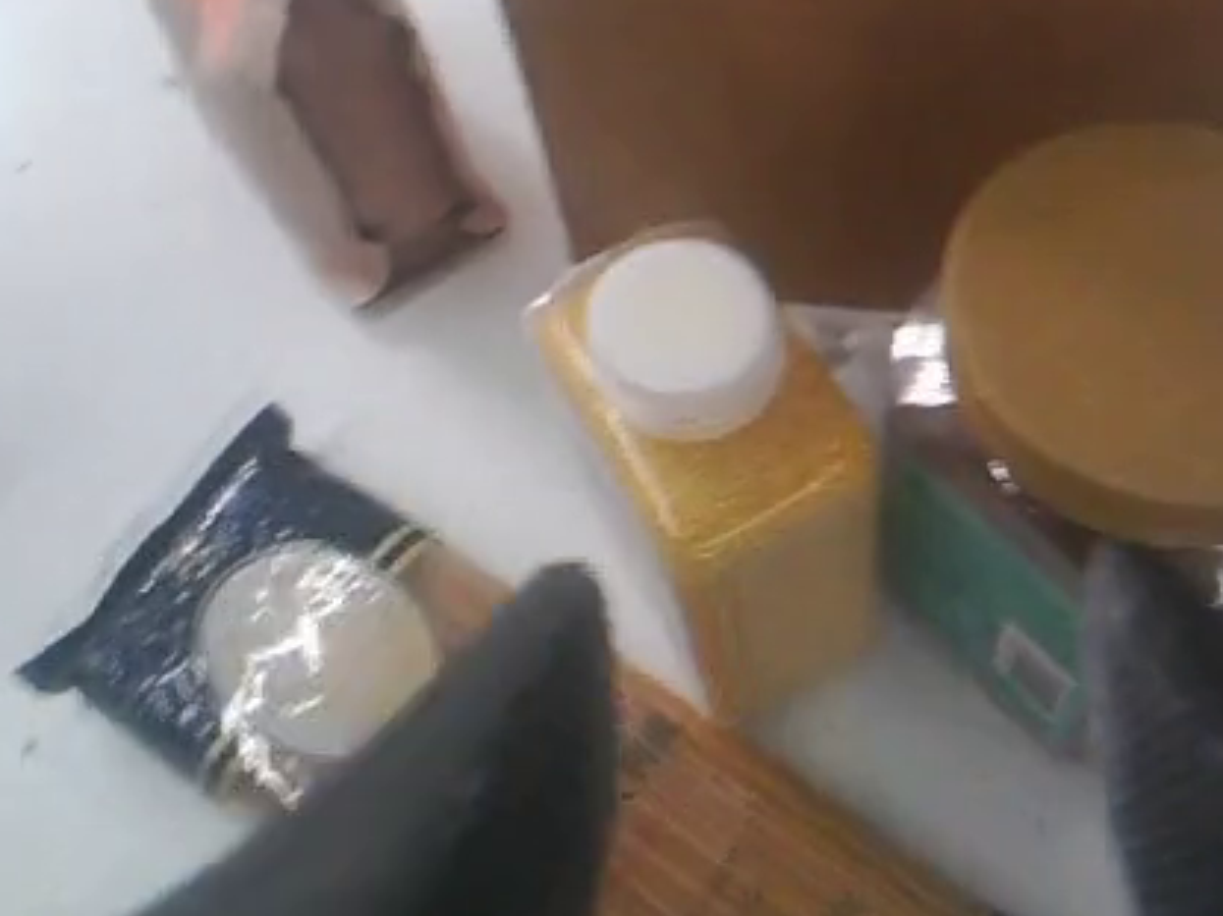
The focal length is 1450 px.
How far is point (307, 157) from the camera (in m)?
0.427
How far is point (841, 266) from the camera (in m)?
0.473
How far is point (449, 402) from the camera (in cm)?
46.8
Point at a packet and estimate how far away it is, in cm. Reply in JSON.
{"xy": [307, 78], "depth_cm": 39.9}
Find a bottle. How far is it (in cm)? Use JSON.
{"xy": [720, 419], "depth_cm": 30.1}
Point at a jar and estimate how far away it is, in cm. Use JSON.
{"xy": [1153, 351], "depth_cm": 29.2}
